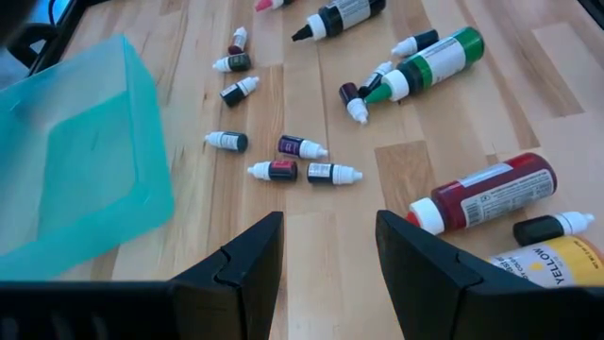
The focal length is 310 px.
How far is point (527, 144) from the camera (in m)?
0.255
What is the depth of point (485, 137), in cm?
26.8
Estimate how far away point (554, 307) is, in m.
0.040
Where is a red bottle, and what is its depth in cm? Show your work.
Location: (478, 197)
Edge pixels: (472, 173), (490, 219)
Span in pixels = √((490 − 472)² + (219 − 173)²) = 49 px
Actual span ≈ 3.5 cm
Depth = focal length × actual span ÷ span in pixels = 310 × 3.5 ÷ 49 = 22.1 cm
